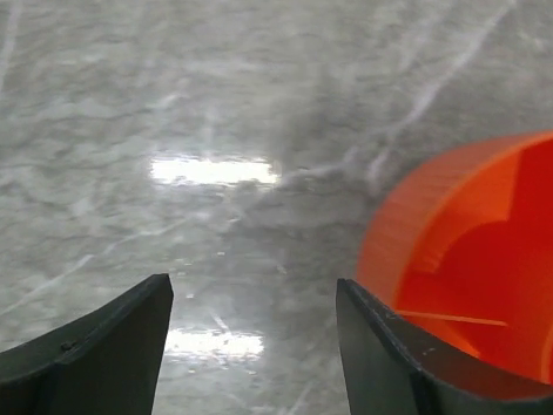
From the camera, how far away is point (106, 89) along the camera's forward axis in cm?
26.0

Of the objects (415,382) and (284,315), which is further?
(284,315)

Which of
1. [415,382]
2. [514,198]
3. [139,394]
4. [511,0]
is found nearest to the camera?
[415,382]

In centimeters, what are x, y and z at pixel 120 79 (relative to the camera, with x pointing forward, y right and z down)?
(25.9, -8.7, -7.2)

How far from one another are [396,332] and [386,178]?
6.80 inches

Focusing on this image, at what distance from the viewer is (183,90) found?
10.16 inches

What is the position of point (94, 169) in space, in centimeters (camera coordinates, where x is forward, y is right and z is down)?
(26.4, -10.5, -2.2)

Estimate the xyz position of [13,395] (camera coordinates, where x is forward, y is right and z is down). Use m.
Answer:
(0.060, -0.035, 0.025)

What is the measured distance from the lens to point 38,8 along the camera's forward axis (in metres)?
0.257

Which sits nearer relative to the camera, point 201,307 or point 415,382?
point 415,382

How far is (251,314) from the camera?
0.268 metres

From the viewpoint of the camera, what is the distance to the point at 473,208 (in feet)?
0.735

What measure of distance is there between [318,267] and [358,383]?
0.515 feet

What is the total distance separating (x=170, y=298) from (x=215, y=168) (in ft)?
0.403

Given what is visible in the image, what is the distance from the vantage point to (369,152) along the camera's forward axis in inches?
10.13

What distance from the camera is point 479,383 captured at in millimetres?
66

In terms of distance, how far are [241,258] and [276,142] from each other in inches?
2.72

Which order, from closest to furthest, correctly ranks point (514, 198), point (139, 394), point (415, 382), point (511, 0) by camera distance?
1. point (415, 382)
2. point (139, 394)
3. point (514, 198)
4. point (511, 0)

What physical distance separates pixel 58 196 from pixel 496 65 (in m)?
0.255

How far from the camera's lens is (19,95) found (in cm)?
26.2

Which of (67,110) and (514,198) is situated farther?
(67,110)

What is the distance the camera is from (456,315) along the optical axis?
17.0cm

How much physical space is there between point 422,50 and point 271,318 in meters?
0.171
